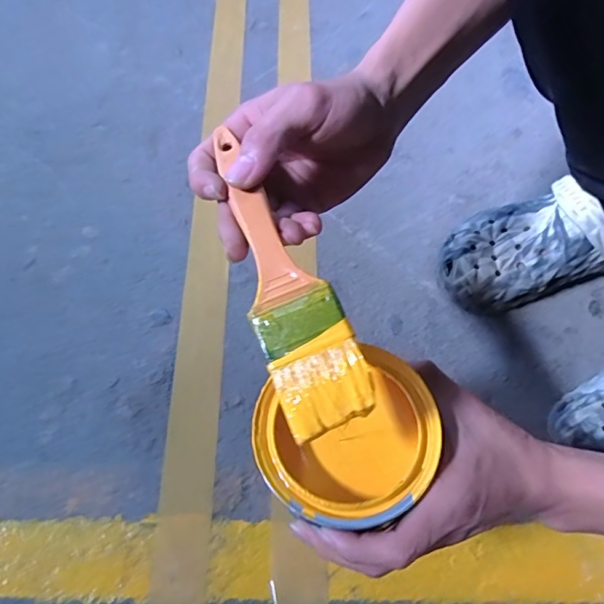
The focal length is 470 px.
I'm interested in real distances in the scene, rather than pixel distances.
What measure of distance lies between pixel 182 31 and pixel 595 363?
719mm

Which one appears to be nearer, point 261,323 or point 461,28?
point 261,323

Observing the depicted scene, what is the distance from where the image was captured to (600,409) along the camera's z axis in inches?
15.71

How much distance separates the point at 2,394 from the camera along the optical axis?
45.3 cm

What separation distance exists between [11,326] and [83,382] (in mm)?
103

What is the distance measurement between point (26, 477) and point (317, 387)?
1.098 ft

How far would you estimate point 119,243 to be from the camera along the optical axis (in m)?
0.537

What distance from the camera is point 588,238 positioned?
442 mm

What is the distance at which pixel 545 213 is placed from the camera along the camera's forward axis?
47.1 centimetres

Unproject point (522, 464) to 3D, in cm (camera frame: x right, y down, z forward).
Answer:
(13.1, 9.7, 27.9)

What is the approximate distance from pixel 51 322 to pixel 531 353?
0.496 metres

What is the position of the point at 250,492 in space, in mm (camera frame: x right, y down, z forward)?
(-46, 170, 417)

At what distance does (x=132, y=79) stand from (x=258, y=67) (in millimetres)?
179

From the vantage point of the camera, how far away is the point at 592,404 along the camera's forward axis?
0.405 meters

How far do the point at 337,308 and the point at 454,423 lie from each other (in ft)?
0.372

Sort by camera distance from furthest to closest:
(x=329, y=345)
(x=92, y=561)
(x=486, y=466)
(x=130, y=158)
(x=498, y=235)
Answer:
(x=130, y=158), (x=498, y=235), (x=92, y=561), (x=486, y=466), (x=329, y=345)

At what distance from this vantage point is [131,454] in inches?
16.86

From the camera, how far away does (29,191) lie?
565 mm

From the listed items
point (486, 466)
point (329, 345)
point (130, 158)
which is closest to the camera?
point (329, 345)

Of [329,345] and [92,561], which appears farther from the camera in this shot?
[92,561]

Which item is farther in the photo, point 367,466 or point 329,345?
point 367,466

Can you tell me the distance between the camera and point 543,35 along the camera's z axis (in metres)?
0.267

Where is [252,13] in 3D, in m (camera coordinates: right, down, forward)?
(-0.078, -0.453, 0.735)
